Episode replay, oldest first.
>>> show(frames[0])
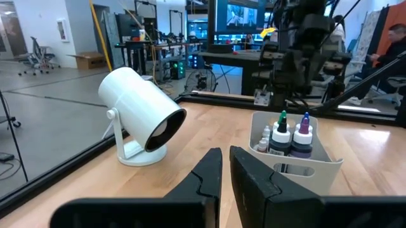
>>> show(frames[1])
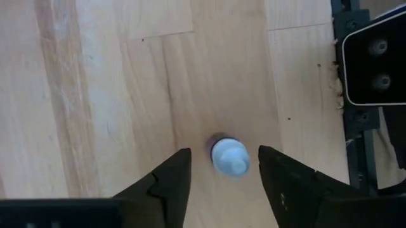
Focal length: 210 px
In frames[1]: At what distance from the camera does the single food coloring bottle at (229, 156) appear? 0.093 m
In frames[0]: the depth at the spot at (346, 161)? 0.442 m
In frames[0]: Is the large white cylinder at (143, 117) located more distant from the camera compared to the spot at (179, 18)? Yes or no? no
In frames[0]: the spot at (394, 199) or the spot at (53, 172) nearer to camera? the spot at (394, 199)
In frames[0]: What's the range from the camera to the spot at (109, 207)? 0.036 m
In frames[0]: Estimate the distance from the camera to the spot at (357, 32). 3.814 m
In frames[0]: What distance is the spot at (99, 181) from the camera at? 0.375 m
